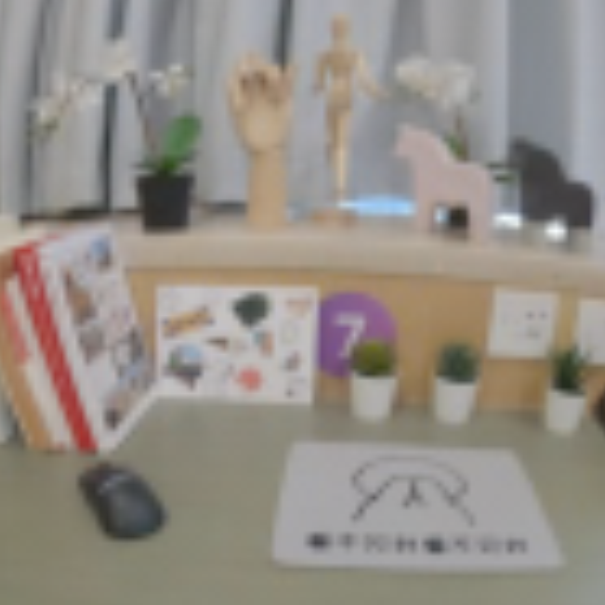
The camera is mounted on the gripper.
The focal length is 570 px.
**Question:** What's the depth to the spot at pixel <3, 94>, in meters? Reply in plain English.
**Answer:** Seen from the camera, the spot at pixel <3, 94> lies at a depth of 0.931 metres.

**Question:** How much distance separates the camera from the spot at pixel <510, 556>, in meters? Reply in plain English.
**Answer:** In camera coordinates, the spot at pixel <510, 556> has a depth of 0.430 metres.

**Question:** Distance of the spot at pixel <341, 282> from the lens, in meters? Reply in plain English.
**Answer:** From where the picture was taken, the spot at pixel <341, 282> is about 0.703 metres away.

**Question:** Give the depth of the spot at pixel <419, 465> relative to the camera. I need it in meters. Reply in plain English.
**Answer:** The picture puts the spot at pixel <419, 465> at a depth of 0.578 metres.

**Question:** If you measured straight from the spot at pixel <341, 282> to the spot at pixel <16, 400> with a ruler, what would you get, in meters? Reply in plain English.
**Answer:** A string stretched from the spot at pixel <341, 282> to the spot at pixel <16, 400> would measure 0.409 metres.

